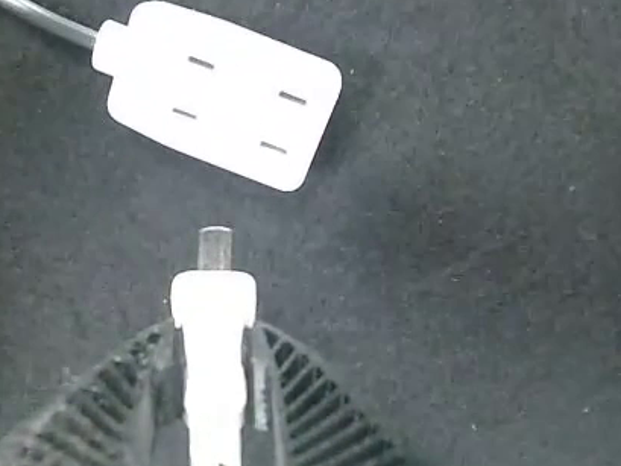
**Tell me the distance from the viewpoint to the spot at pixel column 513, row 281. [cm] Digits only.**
18.8

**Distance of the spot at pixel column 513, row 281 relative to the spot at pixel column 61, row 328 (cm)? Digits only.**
12.3

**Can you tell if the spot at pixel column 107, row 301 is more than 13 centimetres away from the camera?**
yes

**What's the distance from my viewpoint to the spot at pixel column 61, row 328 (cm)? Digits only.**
18.5

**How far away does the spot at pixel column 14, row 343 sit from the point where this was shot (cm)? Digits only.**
18.5

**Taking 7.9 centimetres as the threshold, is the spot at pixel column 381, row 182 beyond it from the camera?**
yes

